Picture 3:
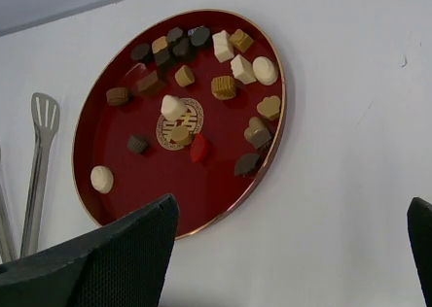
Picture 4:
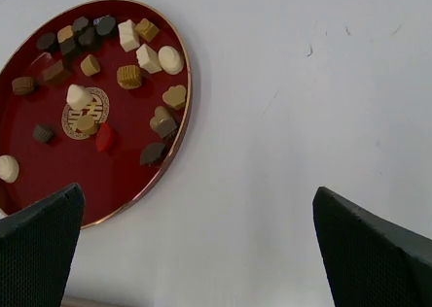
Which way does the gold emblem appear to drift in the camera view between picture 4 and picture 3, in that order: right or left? Right
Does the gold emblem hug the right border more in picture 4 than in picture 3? No
